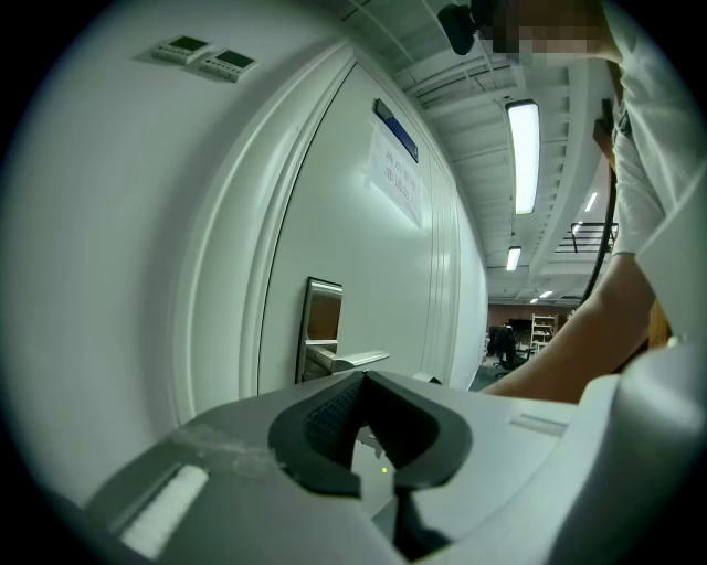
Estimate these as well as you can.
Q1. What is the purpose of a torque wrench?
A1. A torque wrench is used to tighten a fastener to a specified torque.

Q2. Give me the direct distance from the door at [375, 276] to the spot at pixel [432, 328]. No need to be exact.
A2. 0.42m.

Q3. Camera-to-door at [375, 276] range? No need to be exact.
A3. 0.38m.

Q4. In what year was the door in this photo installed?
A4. The photo does not show when the door was installed, so I cannot tell.

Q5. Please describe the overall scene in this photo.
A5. A wide-angle view shows a gripper in front of a pale door with a metal handle, a dark sign and a sheet of paper on it. Two small panels with screens are mounted on the wall to the left, and a person's arm is visible on the right. Behind the person, an indoor space with bright ceiling lights, a chair and shelving extends into the distance.

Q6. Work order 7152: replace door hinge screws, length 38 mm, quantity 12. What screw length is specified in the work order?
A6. The work order specifies a screw length of 38 mm.

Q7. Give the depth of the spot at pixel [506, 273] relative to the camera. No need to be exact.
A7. 2.90m.

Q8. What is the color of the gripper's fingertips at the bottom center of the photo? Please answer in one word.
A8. Black

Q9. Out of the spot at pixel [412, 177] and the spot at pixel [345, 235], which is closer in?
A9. The spot at pixel [345, 235].

